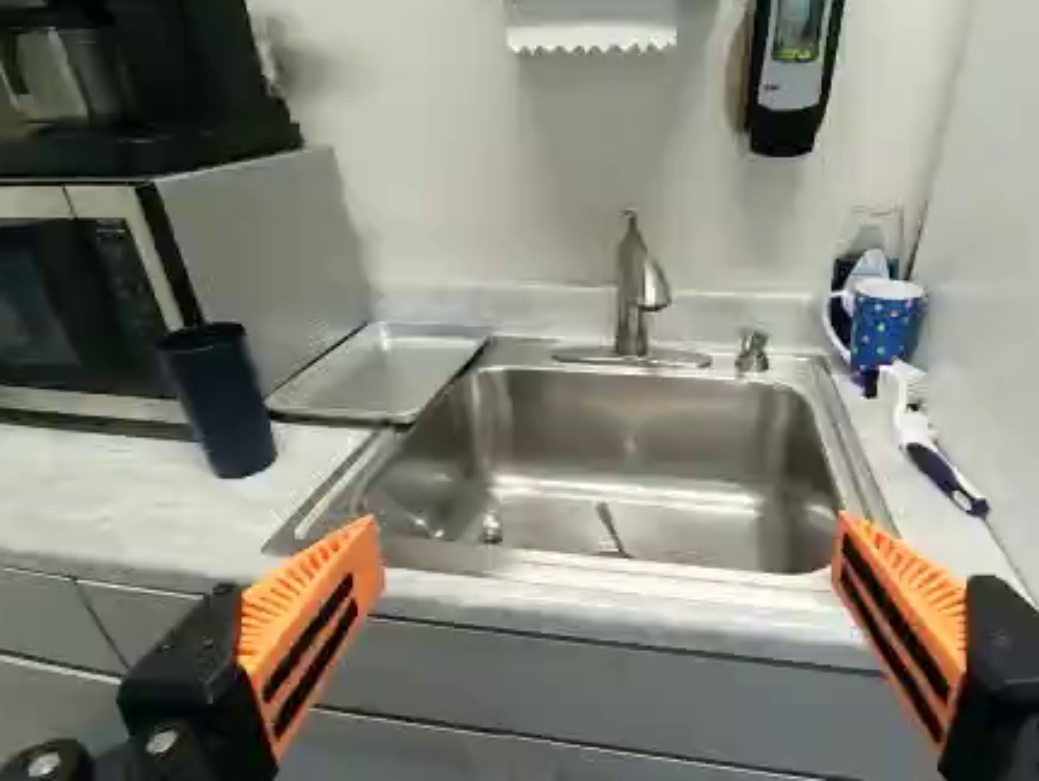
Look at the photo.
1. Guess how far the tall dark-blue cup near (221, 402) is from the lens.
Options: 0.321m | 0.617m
0.617m
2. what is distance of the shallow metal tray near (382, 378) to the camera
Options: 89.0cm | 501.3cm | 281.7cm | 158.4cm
89.0cm
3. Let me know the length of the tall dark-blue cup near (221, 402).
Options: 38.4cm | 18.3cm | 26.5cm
18.3cm
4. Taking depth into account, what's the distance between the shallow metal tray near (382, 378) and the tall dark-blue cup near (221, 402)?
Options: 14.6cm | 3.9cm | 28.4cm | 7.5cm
28.4cm
